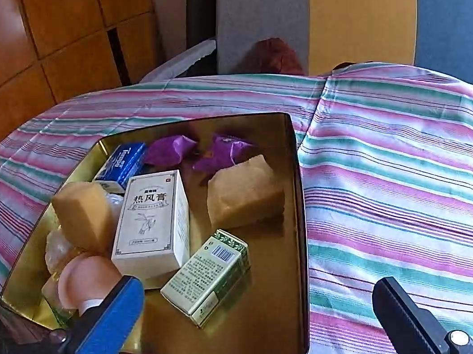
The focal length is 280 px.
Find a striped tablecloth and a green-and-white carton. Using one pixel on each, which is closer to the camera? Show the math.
Striped tablecloth: at (462, 206), depth ≈ 26.5 cm
Green-and-white carton: at (211, 276), depth ≈ 19.2 cm
Depths: 19.2 < 26.5
Answer: green-and-white carton
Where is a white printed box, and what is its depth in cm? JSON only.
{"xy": [154, 224], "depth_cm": 20.4}
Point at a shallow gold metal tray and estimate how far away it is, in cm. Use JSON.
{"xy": [287, 313], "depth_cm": 20.1}
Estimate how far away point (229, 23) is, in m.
0.918
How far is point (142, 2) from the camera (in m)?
1.074
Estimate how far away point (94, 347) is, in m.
0.065
